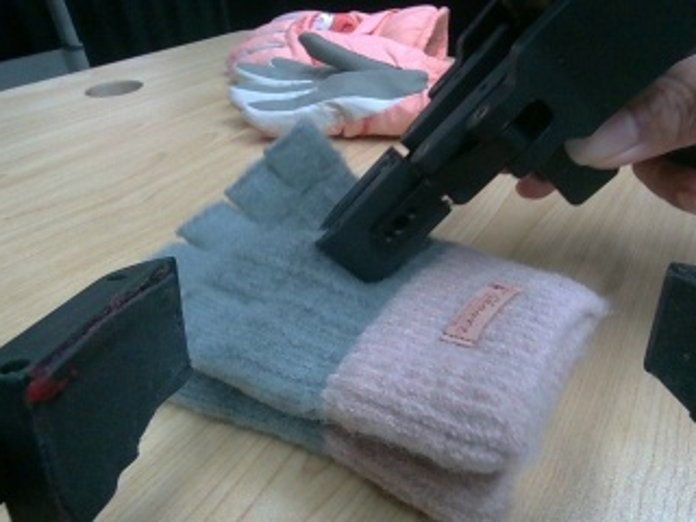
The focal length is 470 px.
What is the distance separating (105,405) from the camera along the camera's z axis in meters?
0.070

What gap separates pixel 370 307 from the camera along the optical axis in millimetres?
145

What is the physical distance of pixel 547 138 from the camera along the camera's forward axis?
0.363 ft

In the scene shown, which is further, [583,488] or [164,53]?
[164,53]

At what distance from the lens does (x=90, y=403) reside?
66 millimetres

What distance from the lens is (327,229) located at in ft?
0.564

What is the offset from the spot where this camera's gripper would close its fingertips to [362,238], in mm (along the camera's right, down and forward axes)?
(-11, -15, 35)

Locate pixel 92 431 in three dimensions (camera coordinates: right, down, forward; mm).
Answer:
(-35, 24, 67)

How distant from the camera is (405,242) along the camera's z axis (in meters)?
0.148

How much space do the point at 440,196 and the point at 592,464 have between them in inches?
3.51

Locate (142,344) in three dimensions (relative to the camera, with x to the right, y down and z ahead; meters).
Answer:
(-0.034, 0.014, 0.079)

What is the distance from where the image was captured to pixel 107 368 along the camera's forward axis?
7.0 centimetres

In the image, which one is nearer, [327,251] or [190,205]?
[327,251]

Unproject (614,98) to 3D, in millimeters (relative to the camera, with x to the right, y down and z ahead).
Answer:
(61, -37, 105)

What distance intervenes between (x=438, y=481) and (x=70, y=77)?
528 millimetres

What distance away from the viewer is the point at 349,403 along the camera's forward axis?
0.120 meters

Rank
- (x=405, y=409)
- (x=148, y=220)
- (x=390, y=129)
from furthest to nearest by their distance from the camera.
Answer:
(x=390, y=129) > (x=148, y=220) > (x=405, y=409)

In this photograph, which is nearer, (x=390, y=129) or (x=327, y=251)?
(x=327, y=251)

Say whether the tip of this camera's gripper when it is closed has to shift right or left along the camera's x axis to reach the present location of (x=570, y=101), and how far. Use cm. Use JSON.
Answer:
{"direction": "right", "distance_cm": 3.6}

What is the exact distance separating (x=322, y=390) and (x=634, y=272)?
0.154 metres

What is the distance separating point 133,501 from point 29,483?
8.4 centimetres

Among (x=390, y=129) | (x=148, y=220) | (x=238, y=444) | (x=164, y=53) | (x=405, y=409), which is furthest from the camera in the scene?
(x=164, y=53)

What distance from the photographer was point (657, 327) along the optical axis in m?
0.086

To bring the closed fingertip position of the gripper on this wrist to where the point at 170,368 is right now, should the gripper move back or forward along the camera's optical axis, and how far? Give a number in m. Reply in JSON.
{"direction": "back", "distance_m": 0.025}

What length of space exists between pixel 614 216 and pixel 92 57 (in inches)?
40.49

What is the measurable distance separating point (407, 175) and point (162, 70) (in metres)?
0.441

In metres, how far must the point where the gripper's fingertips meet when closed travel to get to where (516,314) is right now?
0.032
